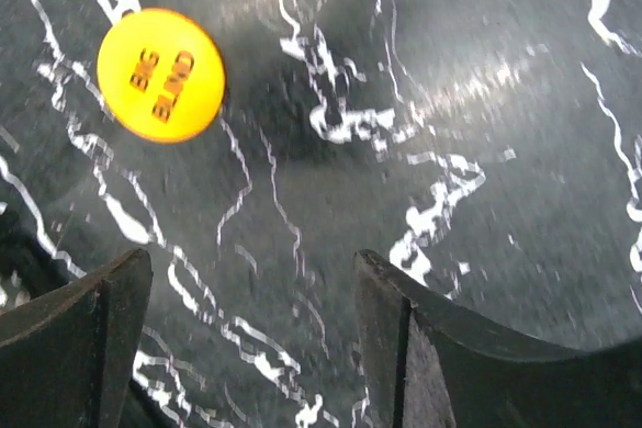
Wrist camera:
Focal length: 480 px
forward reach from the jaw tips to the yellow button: 2.8 inches
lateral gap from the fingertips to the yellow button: left: 1.3 inches
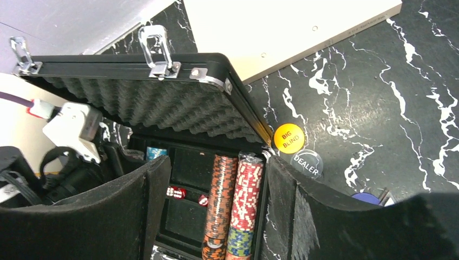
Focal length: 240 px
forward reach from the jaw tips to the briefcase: 4.6 inches
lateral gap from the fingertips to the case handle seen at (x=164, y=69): left: 1.7 inches
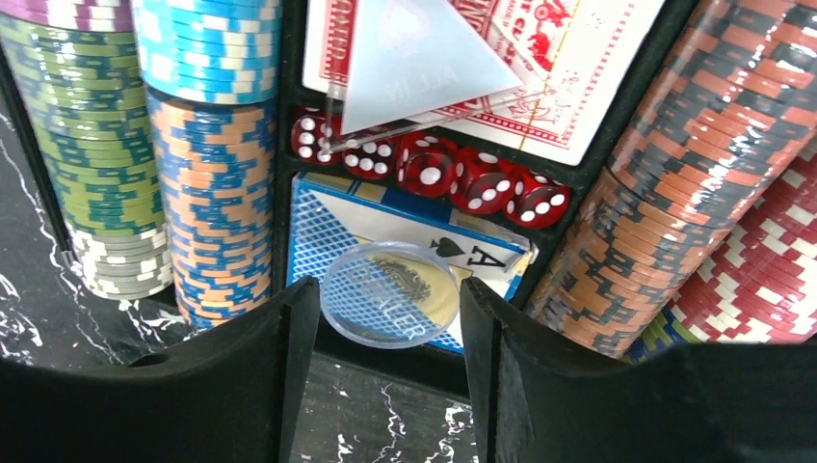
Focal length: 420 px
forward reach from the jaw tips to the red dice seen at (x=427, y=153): 0.9 inches
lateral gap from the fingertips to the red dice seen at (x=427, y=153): right: 0.5 inches
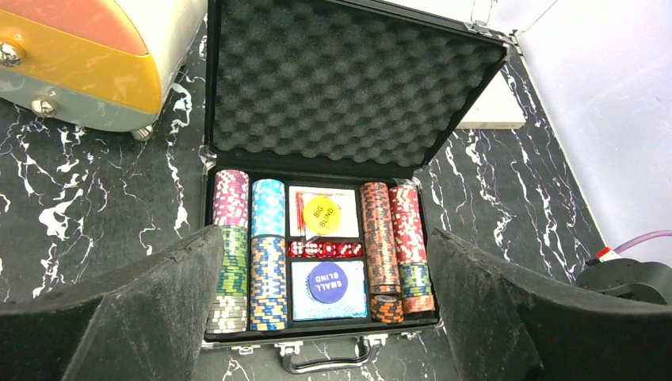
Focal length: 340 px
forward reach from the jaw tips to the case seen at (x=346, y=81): 9.4 inches
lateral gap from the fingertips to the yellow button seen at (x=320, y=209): left: 0.4 inches
